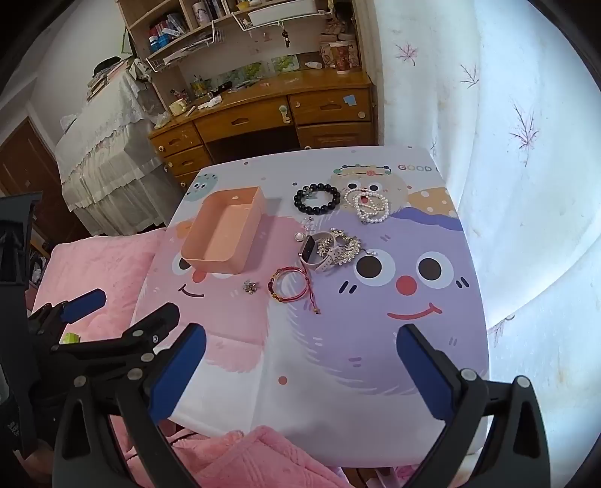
**Report the depth value at the point at (x=162, y=85). In millimeters, please. Roughly is fine.**
925 mm

**The point at (x=128, y=133) — depth? In millimeters, please. Roughly is fine.**
914 mm

**From the camera's point of view, is the point at (x=239, y=315) or the point at (x=388, y=362) farther away?**
The point at (x=239, y=315)

**What's the depth to the point at (x=343, y=383)? In millimeters, please. Roughly is fine.**
271 mm

**Relative to the camera, is the point at (x=308, y=443) nearer than the point at (x=165, y=190)?**
Yes

**I need the actual distance from the point at (x=308, y=443) to the point at (x=162, y=85), not the on-screen one. In millimeters, please. Roughly is fine.**
1735 mm

**So how far is the point at (x=165, y=190) from the point at (x=388, y=362)? In millimeters, please. Roughly is fine.**
1556 mm

